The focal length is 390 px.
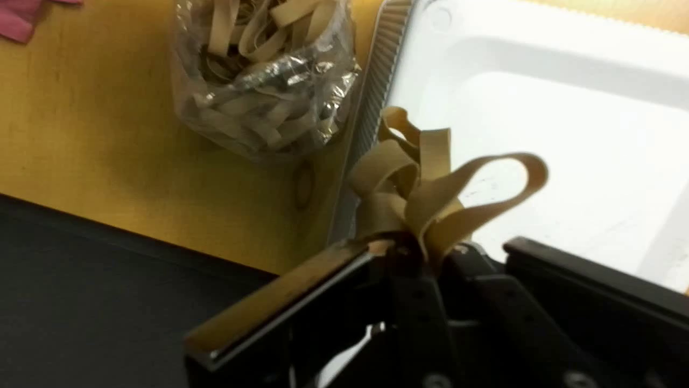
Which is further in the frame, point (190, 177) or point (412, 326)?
point (190, 177)

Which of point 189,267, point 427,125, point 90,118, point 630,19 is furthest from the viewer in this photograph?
point 189,267

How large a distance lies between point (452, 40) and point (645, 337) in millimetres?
201

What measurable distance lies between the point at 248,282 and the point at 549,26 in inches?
16.93

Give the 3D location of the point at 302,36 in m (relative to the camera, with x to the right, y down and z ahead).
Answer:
(-0.026, -0.097, 0.242)

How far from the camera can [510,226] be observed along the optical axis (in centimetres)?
30.1

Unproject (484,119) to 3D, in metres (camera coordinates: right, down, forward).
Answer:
(0.096, -0.051, 0.270)

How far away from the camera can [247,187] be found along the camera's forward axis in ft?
1.531

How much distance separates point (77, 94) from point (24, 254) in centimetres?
20.4

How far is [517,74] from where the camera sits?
0.857ft

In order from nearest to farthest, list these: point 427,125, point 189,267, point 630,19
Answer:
point 427,125 < point 630,19 < point 189,267

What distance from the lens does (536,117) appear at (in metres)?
0.271

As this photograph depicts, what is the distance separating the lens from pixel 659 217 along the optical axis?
0.296 meters

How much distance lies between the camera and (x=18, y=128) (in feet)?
1.473

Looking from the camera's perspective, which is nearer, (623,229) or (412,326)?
(412,326)

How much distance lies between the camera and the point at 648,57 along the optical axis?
0.253m

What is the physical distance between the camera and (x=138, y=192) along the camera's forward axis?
47.4 centimetres

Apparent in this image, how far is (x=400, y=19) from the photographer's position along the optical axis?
0.851ft

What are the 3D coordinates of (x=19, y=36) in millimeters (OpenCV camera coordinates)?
(-332, -162, 404)

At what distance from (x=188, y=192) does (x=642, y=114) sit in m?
0.443

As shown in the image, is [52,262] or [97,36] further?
[52,262]

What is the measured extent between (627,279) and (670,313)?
0.014 m

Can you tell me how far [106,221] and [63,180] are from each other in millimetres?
67
